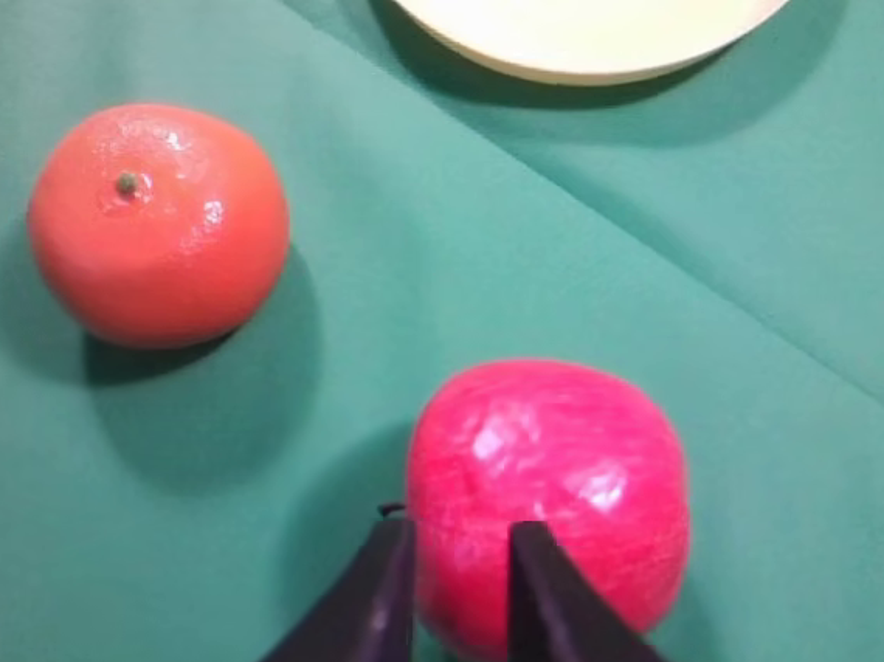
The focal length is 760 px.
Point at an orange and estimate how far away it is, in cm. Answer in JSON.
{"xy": [157, 222], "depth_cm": 19.4}
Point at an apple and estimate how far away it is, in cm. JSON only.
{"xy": [551, 499], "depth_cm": 16.4}
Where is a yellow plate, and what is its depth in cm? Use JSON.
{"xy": [590, 37], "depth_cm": 26.1}
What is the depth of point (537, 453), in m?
0.168
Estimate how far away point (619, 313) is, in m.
0.256
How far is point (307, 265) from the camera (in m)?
0.259
